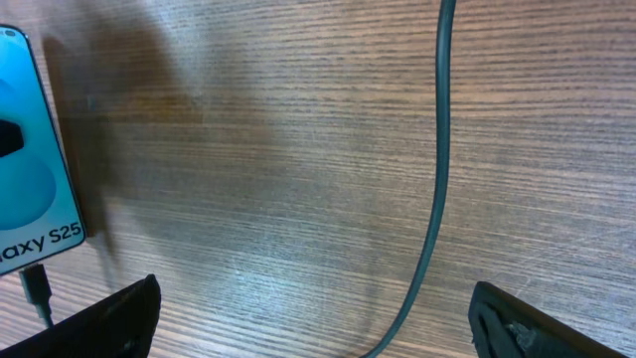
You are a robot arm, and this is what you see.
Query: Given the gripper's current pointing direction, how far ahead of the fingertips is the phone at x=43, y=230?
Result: about 9.5 cm
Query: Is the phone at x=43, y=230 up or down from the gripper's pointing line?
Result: down
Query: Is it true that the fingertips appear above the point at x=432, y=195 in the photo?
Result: no
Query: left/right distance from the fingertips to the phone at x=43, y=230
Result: left by 17.0 cm
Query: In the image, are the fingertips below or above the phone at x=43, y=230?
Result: below
